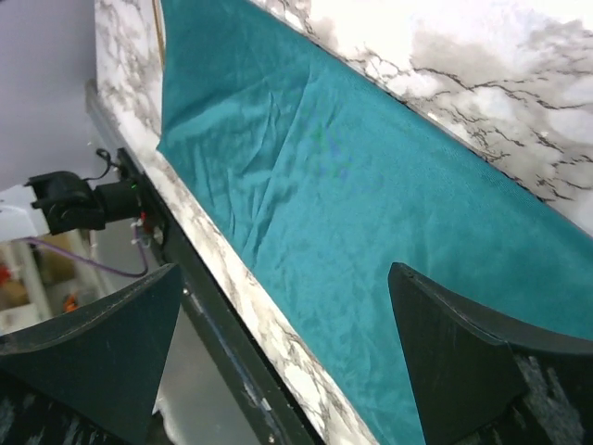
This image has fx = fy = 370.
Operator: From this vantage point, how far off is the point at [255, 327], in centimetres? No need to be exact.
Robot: 43 cm.
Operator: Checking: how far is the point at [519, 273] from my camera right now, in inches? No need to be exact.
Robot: 7 in.
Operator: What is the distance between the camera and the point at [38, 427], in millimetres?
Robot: 69 mm.
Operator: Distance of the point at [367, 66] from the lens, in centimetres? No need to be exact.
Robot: 23 cm.
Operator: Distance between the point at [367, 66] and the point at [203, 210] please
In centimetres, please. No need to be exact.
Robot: 29 cm.
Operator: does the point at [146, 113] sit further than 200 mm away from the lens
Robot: Yes.
